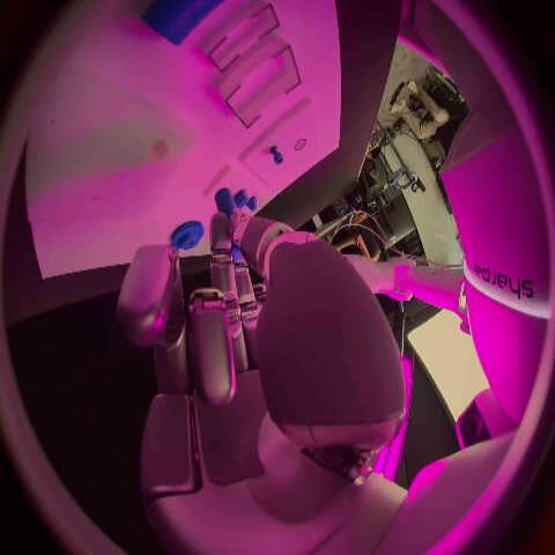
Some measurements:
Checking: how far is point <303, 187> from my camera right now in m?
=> 0.383 m.
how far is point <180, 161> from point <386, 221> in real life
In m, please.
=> 1.591 m.
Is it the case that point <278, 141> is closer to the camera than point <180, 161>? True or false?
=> False.
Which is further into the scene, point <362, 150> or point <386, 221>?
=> Point <386, 221>.
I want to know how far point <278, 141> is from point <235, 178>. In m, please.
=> 0.077 m.
